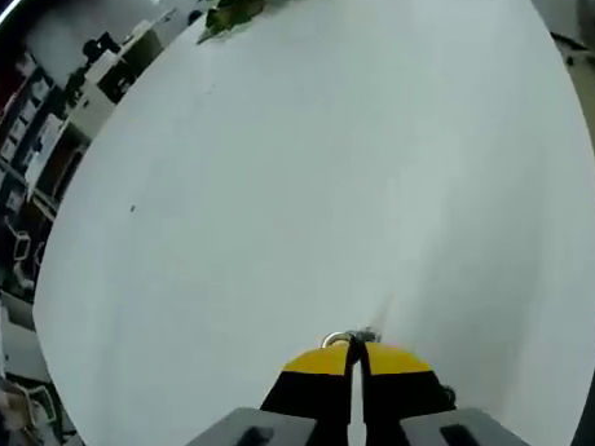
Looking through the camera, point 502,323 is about 0.149 m away.
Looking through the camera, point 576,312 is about 0.119 m away.
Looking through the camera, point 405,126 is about 0.251 m away.
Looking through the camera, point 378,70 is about 0.304 m away.
